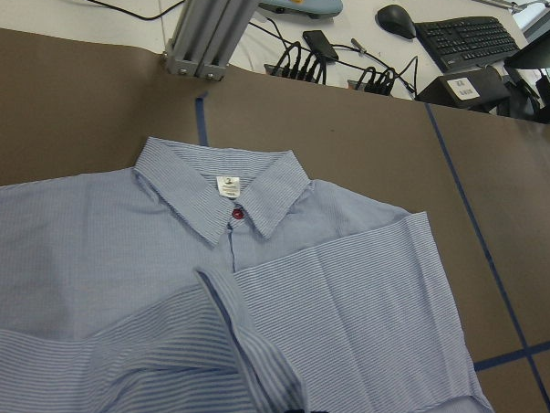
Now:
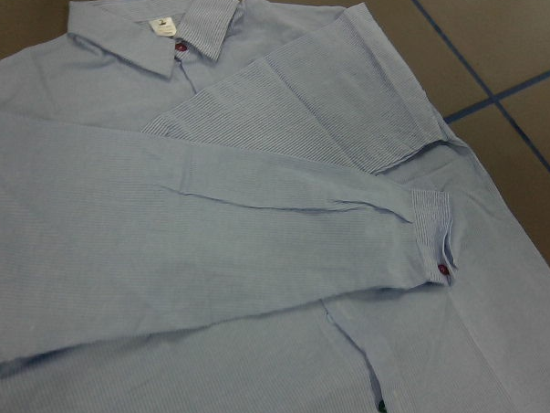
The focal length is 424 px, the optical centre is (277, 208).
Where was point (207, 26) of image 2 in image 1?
[270, 201]
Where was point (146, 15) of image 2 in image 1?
[216, 169]
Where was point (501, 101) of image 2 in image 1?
[534, 357]
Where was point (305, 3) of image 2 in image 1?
[371, 197]
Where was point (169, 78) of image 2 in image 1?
[213, 245]
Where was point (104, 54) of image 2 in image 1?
[159, 201]
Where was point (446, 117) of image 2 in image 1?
[475, 364]
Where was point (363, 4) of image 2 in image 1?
[425, 212]
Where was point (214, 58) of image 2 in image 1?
[267, 236]
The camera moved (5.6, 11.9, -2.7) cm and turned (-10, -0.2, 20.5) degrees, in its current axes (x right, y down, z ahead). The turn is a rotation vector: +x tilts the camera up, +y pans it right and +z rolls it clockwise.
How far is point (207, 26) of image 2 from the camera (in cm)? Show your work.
In image 1: (270, 201)
Lens distortion: small
Without the rotation = (270, 201) rotated by (10, 0.2, -20.5) degrees = (256, 130)
Disparity in y = 130 − 26 = 104 px
Pixels from centre = 130 − 208 = -78 px
Depth = (focal length × move down − pixels from centre × move ahead) / disparity = (424 × 11.9 − (-78) × (-2.7)) / 104 = (5045.6 − 210.6) / 104 = 4835 / 104 = 46.5 cm
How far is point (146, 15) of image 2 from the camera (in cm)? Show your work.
In image 1: (216, 169)
Lens distortion: small
Without the rotation = (216, 169) rotated by (10, 0.2, -20.5) degrees = (192, 119)
Disparity in y = 119 − 15 = 104 px
Pixels from centre = 119 − 208 = -89 px
Depth = (focal length × move down − pixels from centre × move ahead) / disparity = (424 × 11.9 − (-89) × (-2.7)) / 104 = (5045.6 − 240.3) / 104 = 4805.3 / 104 = 46.2 cm
